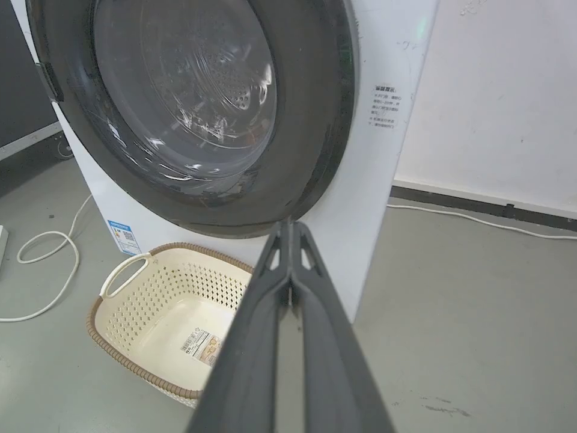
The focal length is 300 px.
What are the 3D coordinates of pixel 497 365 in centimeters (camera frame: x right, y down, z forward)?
(41.1, 29.4, 57.4)

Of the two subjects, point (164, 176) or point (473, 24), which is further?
point (473, 24)

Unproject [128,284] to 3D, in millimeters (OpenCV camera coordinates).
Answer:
(-308, 130, 555)

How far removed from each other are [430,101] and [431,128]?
7.7 centimetres

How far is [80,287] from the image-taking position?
2.316 ft

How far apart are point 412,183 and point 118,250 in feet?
2.963

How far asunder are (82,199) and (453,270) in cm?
118.2

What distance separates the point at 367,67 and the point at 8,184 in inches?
54.41

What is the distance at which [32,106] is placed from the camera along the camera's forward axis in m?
0.997

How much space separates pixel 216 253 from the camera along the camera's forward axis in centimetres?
59.2

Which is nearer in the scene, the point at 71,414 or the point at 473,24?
the point at 71,414

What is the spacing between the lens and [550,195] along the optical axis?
828 mm

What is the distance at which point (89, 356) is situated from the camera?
57.5 cm

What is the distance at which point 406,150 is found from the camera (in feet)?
2.932

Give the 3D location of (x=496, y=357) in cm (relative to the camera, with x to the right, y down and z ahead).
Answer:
(41.7, 28.3, 58.5)

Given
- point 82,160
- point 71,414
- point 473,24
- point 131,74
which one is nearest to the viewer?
point 131,74

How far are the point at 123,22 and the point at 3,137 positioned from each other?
0.897 metres

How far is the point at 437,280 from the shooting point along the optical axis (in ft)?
2.416

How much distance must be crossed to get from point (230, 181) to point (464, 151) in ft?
2.369

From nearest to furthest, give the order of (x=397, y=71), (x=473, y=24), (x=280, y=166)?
(x=397, y=71) → (x=280, y=166) → (x=473, y=24)

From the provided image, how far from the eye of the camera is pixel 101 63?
437 millimetres

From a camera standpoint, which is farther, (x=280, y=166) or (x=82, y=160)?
(x=82, y=160)

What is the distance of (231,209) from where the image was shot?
0.454 m
